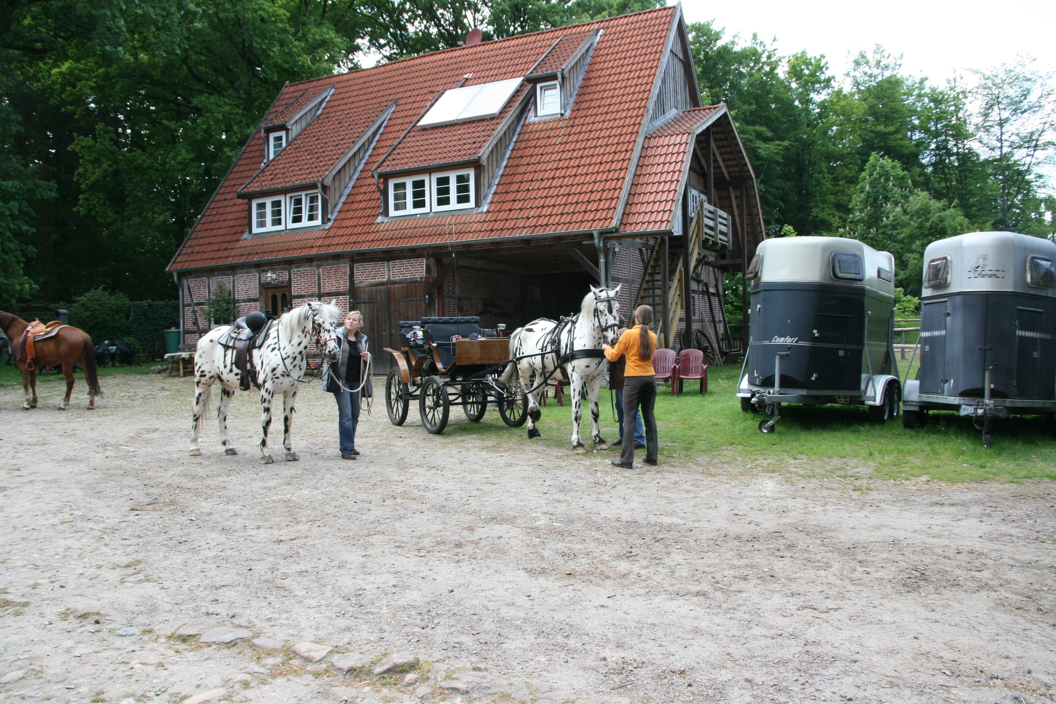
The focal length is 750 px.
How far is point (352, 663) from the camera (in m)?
3.670
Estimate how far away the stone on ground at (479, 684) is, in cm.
344.1
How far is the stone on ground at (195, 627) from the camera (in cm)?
413.3
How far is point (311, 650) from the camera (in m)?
3.791
